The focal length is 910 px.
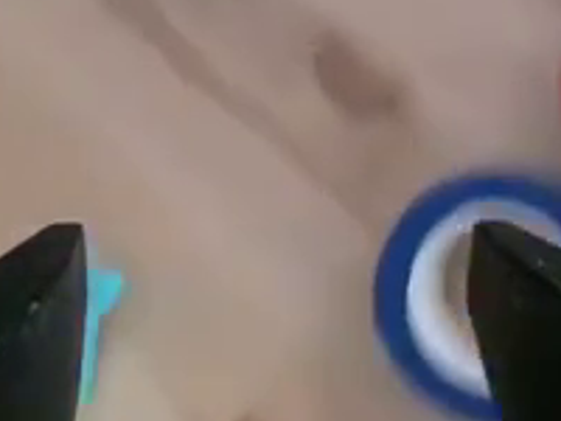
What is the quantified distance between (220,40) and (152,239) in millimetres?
68

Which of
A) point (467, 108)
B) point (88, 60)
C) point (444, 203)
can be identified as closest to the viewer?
point (444, 203)

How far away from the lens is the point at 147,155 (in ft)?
0.98

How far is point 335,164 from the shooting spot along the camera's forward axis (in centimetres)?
27.0

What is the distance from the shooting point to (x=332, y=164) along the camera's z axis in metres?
0.27

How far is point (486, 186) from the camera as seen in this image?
0.752 feet

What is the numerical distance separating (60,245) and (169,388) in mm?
206

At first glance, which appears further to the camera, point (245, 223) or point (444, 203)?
point (245, 223)

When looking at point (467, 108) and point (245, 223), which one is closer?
point (467, 108)

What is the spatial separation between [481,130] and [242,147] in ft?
0.24

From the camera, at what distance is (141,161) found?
29.9 cm

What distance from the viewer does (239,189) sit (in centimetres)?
28.3

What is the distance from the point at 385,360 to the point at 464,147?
0.06 m

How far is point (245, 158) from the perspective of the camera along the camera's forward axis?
28.2cm

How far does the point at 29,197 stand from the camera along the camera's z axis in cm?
32.0

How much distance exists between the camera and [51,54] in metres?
0.31

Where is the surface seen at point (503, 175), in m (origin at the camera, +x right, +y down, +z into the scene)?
(0.059, -0.010, 0.248)

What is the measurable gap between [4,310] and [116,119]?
22.8 cm

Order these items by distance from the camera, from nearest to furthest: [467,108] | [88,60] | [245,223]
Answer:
[467,108]
[245,223]
[88,60]

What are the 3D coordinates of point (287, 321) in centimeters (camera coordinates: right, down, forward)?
(0.1, 3.2, 27.8)

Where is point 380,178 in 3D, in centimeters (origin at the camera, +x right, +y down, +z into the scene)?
(2.8, -1.0, 26.4)

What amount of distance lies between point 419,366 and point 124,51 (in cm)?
14.2

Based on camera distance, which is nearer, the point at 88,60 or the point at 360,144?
the point at 360,144
